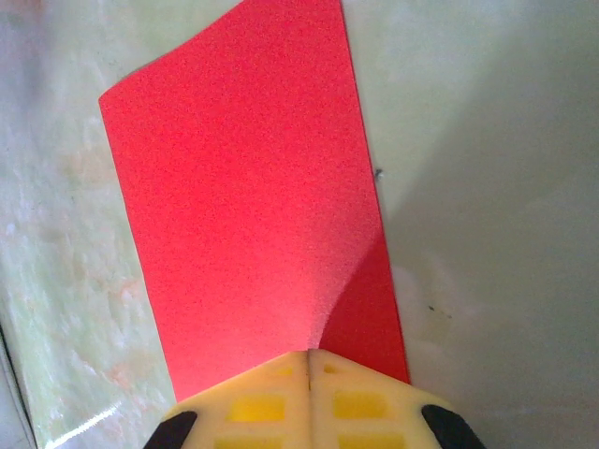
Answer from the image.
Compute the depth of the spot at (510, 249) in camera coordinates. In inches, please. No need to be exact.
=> 2
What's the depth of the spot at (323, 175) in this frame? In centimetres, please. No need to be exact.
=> 8
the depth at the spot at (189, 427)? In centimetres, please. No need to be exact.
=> 6
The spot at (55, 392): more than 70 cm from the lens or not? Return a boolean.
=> False
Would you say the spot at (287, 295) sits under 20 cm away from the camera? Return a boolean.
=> True
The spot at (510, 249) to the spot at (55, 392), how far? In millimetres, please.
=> 346
